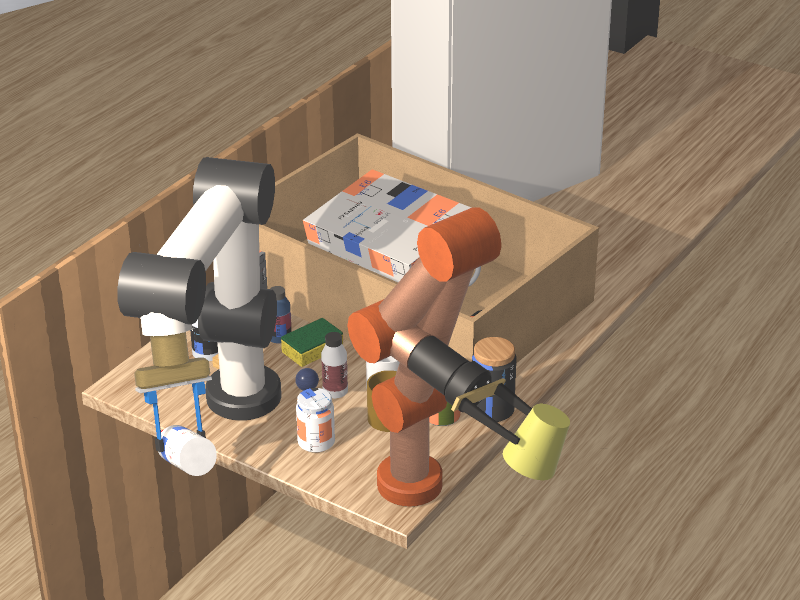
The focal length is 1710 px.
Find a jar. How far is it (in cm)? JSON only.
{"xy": [315, 420], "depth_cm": 292.9}
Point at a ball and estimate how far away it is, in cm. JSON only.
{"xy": [306, 379], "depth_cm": 309.4}
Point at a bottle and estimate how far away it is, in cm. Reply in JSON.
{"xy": [334, 366], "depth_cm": 306.3}
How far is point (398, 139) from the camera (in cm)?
358.8
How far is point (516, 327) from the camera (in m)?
3.138
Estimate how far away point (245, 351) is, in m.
2.999
